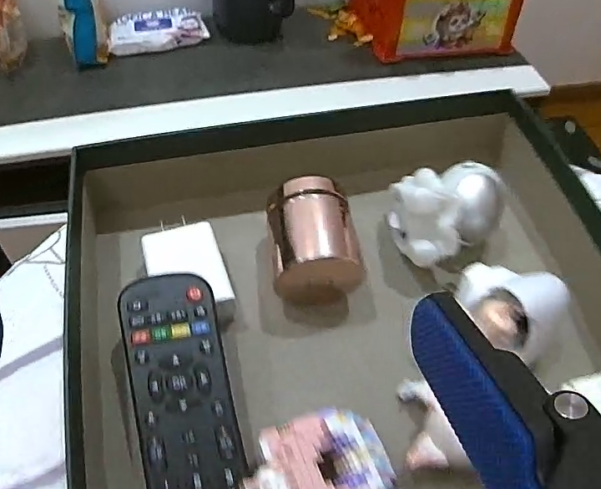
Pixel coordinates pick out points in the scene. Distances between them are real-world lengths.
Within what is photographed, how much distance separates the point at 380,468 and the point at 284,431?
0.147 feet

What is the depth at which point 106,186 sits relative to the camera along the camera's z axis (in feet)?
0.91

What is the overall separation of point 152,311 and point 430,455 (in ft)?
0.47

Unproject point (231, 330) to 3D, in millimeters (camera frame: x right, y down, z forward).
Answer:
(-34, 45, 262)

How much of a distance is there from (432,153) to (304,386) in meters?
0.17

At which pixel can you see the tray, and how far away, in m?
(548, 217), 0.299 m

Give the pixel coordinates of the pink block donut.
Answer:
[328,471]

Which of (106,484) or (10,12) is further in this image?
(10,12)

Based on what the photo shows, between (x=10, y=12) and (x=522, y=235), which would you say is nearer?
(x=522, y=235)

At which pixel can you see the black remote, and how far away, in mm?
(188,430), 207 mm

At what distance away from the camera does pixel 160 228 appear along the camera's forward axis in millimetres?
295

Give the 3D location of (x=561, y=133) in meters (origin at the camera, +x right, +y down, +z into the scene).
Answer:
(0.833, -0.303, 1.447)

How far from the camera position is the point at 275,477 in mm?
195

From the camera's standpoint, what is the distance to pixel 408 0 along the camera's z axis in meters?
0.84

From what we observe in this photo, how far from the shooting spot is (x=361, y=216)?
0.31 metres

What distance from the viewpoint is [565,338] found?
27.1cm

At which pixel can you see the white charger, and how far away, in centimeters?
[186,258], 25.9 centimeters

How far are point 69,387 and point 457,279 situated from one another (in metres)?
0.21

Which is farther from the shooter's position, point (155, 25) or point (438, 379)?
point (155, 25)

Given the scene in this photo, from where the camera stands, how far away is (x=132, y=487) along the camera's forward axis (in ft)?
0.69

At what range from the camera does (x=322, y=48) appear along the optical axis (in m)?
0.95
